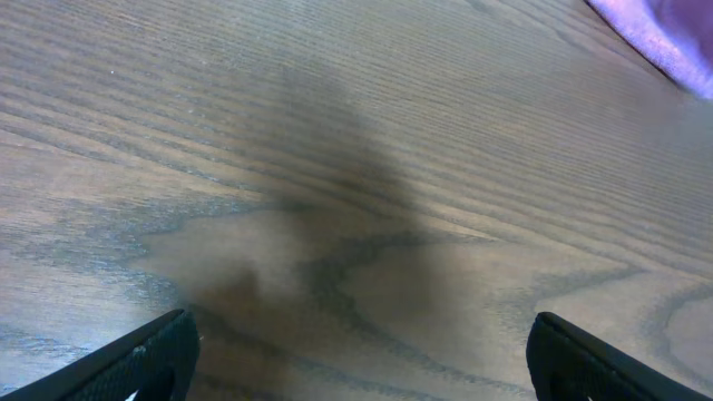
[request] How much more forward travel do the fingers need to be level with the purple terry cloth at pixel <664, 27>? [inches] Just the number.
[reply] 11.4
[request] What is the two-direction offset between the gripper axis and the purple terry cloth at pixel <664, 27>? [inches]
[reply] right 10.9, up 2.8
